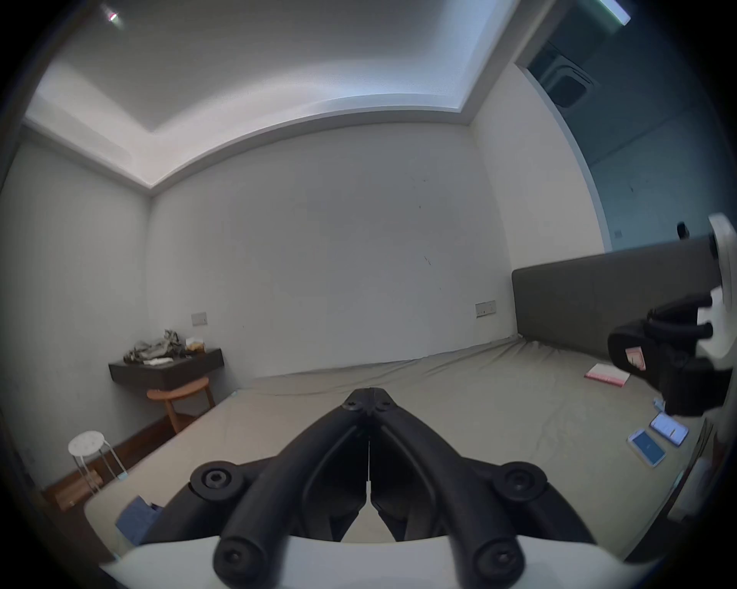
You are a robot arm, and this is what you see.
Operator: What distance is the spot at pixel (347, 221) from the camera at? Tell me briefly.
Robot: 144 centimeters or so.
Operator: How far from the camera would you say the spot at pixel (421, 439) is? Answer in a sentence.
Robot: The depth is 6 centimeters.
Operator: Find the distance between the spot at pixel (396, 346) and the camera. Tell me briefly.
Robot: About 143 centimeters from the camera.
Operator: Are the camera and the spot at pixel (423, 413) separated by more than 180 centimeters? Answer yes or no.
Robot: No.
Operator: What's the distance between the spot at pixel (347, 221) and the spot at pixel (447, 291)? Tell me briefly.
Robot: roughly 84 centimeters
